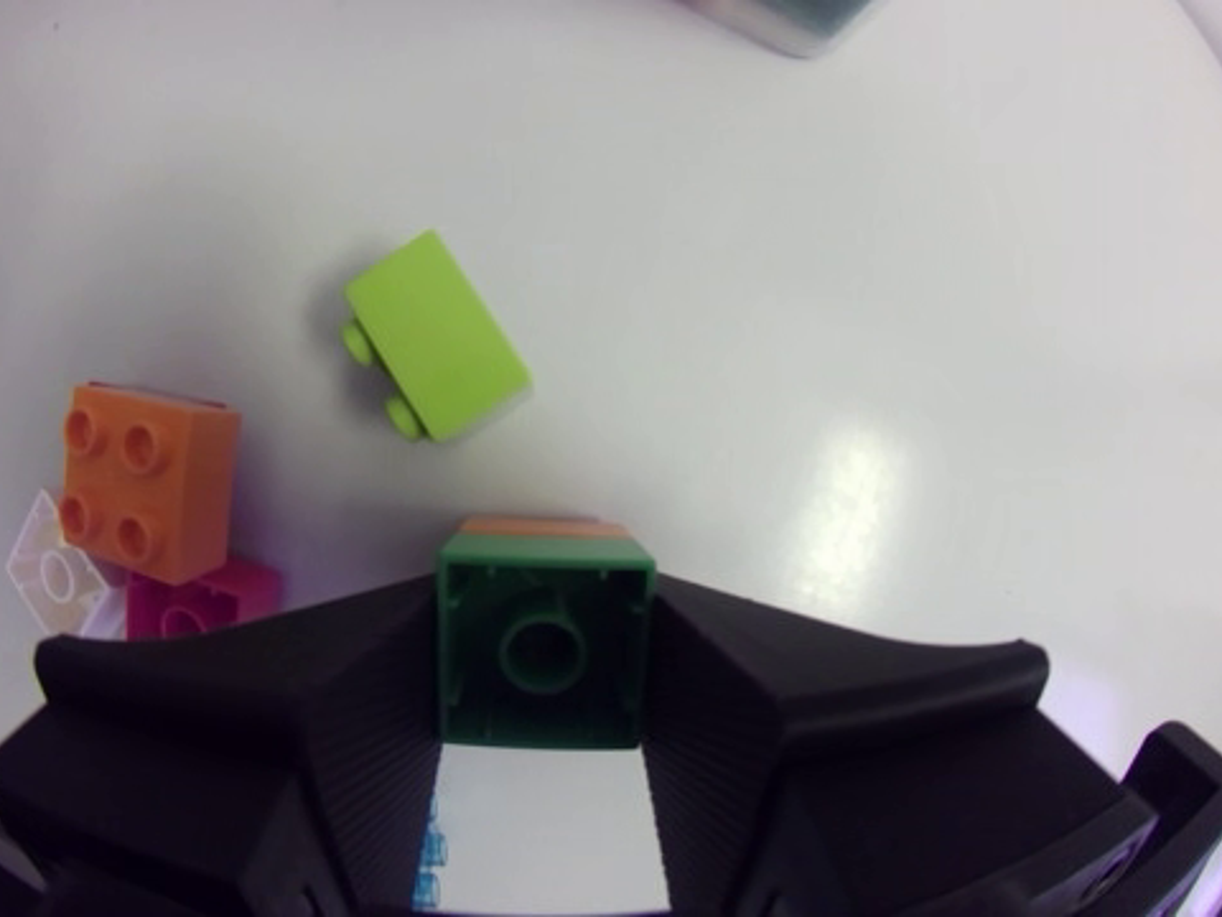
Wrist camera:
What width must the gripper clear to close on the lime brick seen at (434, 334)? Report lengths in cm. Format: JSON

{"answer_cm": 1.9}

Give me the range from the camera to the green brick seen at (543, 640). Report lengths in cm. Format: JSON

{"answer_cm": 9.1}

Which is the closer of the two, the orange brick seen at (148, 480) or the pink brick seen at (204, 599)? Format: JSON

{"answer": "orange brick"}

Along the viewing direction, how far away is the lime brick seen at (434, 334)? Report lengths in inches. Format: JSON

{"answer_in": 3.6}

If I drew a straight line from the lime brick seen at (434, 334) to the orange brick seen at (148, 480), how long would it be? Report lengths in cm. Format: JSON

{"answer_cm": 5.7}

